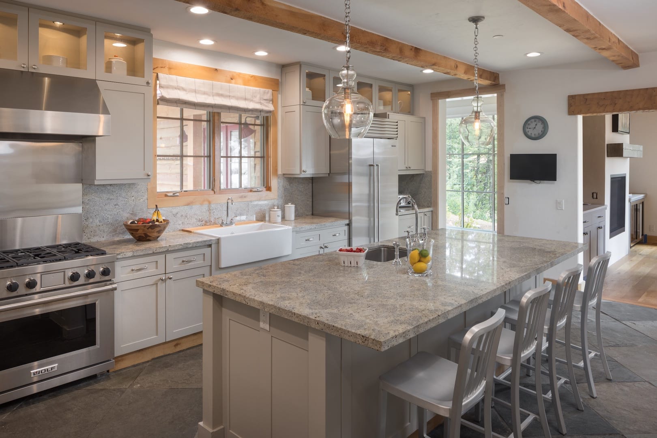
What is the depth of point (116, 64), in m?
3.662
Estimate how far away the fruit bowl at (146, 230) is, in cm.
377.1
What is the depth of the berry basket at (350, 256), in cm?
299.8
